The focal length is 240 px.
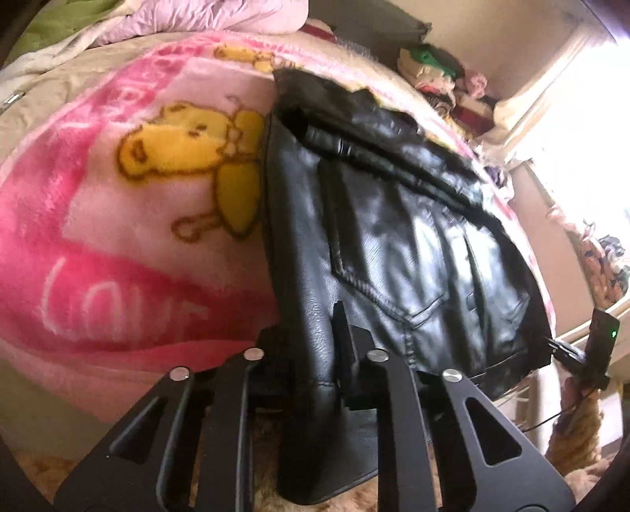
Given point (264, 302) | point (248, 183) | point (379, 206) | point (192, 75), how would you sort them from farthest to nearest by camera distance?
point (192, 75) > point (379, 206) > point (248, 183) > point (264, 302)

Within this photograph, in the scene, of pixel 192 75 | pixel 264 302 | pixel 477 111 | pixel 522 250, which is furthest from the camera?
pixel 477 111

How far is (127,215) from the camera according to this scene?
121mm

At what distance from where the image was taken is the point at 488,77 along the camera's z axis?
1532mm

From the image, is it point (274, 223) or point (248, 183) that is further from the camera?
point (248, 183)

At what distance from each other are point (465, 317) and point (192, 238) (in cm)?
24.2

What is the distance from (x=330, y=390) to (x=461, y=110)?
6.818 feet

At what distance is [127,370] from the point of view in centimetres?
8.9

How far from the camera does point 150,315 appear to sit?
0.361ft

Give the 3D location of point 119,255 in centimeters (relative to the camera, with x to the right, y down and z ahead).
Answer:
(-11.8, 0.3, 11.3)

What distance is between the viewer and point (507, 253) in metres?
0.327

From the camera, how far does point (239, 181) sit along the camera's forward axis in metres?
0.168

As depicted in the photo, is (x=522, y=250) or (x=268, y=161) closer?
(x=268, y=161)

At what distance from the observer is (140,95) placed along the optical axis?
187mm

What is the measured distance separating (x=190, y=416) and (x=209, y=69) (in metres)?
0.407

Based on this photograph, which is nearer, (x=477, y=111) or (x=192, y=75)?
(x=192, y=75)

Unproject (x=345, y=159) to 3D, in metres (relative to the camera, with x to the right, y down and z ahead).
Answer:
(0.033, -0.097, 0.245)

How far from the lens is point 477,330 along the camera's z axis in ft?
0.665

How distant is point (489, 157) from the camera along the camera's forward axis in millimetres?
1469

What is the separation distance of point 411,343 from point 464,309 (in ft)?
0.323

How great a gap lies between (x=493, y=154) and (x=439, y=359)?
2067 millimetres

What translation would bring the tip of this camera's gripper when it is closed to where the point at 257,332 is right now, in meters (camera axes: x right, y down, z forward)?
(-0.034, 0.014, 0.007)

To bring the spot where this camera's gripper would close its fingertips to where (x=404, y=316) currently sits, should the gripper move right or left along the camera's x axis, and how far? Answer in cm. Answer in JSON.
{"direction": "right", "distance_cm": 6.2}

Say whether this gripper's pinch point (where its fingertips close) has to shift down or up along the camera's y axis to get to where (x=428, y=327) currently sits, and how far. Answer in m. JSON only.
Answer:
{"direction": "down", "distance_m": 0.023}

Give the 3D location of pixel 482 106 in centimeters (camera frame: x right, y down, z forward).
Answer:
(137.6, -118.0, 135.9)

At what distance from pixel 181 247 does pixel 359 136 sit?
0.702 feet

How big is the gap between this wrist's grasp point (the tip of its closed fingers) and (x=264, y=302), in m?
0.035
